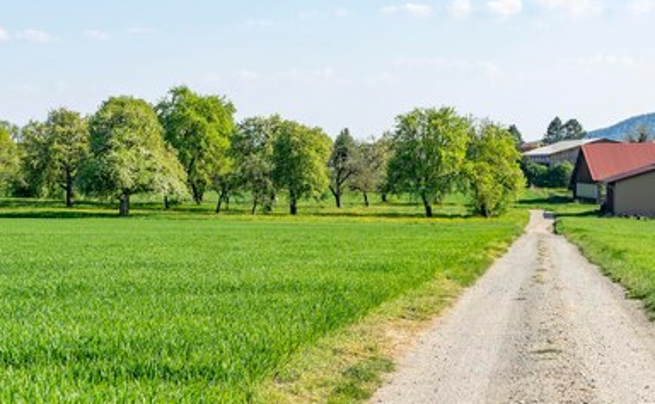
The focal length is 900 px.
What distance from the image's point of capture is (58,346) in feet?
46.6

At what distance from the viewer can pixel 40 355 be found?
13698 millimetres

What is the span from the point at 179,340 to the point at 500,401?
5452mm

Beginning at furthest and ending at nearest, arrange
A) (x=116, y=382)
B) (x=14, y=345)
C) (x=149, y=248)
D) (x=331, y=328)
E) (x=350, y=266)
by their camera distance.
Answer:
(x=149, y=248), (x=350, y=266), (x=331, y=328), (x=14, y=345), (x=116, y=382)

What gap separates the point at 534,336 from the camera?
1779cm

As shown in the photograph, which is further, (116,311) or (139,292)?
(139,292)

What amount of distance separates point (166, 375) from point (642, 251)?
31907 millimetres

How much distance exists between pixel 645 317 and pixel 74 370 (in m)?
13.8

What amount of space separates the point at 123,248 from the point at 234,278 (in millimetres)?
18607

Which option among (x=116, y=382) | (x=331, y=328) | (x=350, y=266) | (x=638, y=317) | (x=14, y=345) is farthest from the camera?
(x=350, y=266)

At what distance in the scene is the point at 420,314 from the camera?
21218 millimetres

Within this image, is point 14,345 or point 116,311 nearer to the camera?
point 14,345

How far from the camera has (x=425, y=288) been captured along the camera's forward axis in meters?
25.7

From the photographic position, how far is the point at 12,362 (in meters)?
13.4

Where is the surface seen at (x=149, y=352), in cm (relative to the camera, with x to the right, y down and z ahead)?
(-273, 230, 1375)

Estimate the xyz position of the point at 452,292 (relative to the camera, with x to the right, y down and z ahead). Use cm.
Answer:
(364, 263, 2614)

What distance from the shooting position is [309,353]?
1483 centimetres

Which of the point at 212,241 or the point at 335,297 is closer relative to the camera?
the point at 335,297

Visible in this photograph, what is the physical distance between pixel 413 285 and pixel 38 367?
48.2ft

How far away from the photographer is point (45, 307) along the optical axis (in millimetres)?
19647

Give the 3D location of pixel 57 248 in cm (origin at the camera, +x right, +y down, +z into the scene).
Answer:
(-1333, 227, 4418)

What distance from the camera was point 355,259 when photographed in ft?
114

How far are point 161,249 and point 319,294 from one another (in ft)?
70.5
